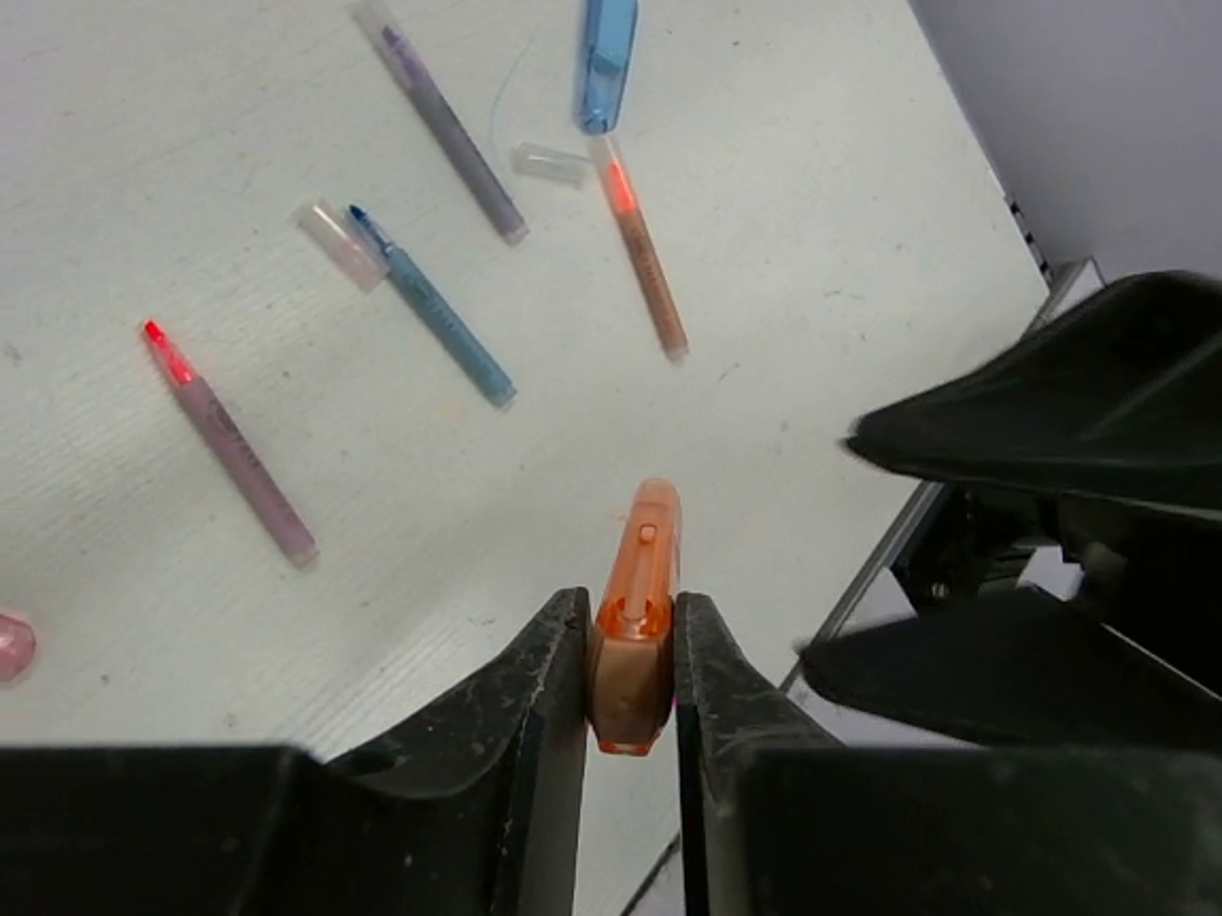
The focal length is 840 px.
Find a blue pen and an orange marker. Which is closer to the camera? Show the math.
Blue pen: pixel (428, 302), depth: about 37.0 cm
Orange marker: pixel (630, 642), depth: about 12.8 cm
Depths: 12.8 < 37.0
Closer to the camera: orange marker
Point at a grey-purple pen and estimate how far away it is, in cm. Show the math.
Pixel: (192, 387)
Opposite edges: (144, 323), (310, 561)
Apparent size = sqrt((310 - 144)^2 + (561 - 323)^2) = 290 px
Actual size: about 10.7 cm
Depth = focal length * actual size / apparent size = 840 * 10.7 / 290 = 31.0 cm
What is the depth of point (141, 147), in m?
0.315
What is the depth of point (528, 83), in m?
0.417
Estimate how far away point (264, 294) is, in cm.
33.7
